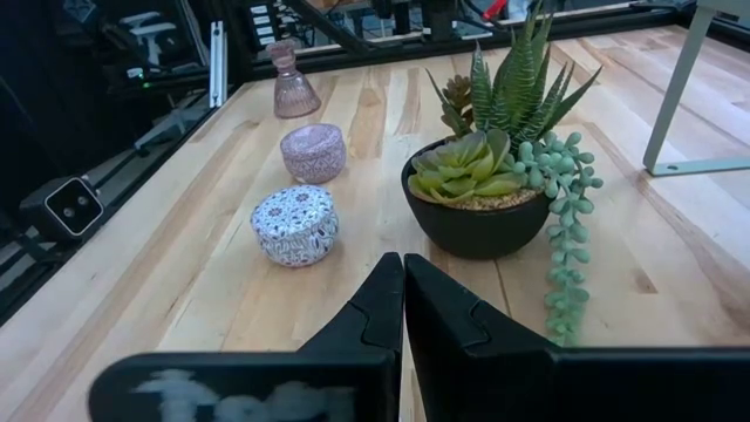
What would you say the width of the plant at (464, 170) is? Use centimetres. About 5.8 cm.
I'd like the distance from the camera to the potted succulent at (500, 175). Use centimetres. The depth is 22.1 cm.
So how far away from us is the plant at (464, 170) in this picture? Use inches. Looks like 8.7 in.
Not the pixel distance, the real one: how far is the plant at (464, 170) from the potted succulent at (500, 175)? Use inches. ~0.8 in
